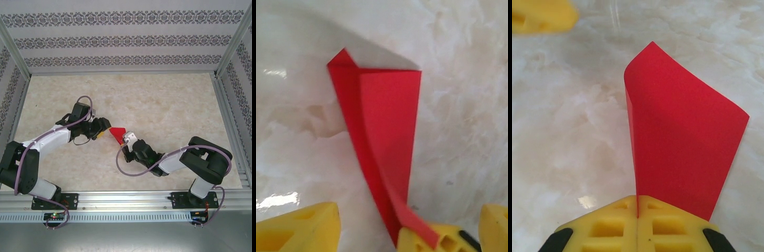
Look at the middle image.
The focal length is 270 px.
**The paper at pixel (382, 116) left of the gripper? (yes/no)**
yes

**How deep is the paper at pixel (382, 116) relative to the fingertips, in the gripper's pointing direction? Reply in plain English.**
Approximately 0.100 meters.

